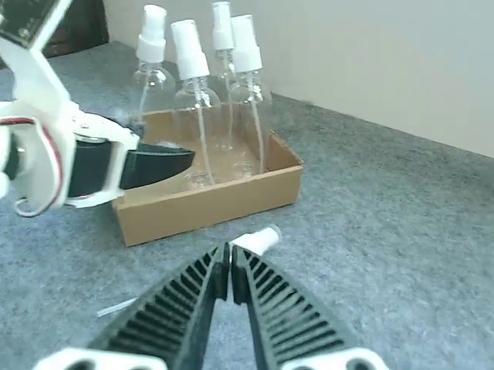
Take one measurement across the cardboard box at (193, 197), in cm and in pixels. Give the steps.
Real size ≈ 15.4 cm
Edges: (119, 222), (301, 161)
Apparent size = √((301 − 119)² + (222 − 161)²) = 192 px
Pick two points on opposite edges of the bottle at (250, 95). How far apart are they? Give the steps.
Real size ≈ 3.5 cm
Edges: (230, 97), (271, 94)
Apparent size = √((271 − 230)² + (97 − 94)²) = 41 px
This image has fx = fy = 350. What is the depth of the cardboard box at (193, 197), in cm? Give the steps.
Depth = focal length × real size / apparent size = 350 × 15.4 / 192 = 28.1 cm
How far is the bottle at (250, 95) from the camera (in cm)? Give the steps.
Depth = focal length × real size / apparent size = 350 × 3.5 / 41 = 29.9 cm
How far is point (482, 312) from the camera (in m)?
0.23
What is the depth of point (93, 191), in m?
0.19
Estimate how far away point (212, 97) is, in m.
0.28
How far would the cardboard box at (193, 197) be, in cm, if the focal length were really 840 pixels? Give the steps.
Depth = focal length × real size / apparent size = 840 × 15.4 / 192 = 67.4 cm
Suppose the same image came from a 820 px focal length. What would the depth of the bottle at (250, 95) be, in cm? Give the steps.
Depth = focal length × real size / apparent size = 820 × 3.5 / 41 = 70.0 cm
